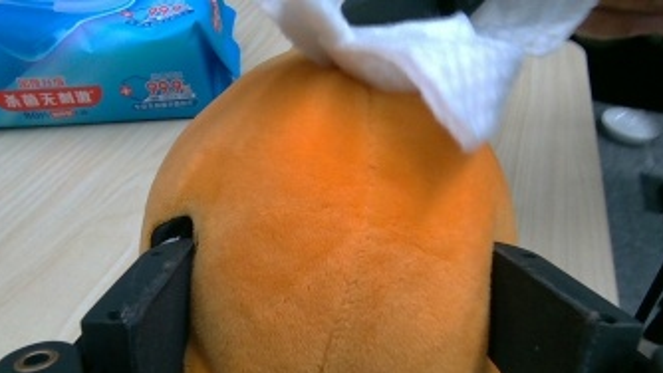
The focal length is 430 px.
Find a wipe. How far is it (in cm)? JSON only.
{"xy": [447, 58], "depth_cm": 7.7}
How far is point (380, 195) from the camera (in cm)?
7.5
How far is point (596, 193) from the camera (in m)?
0.249
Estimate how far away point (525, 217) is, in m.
0.234
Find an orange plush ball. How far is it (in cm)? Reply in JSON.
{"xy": [352, 215], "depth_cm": 7.3}
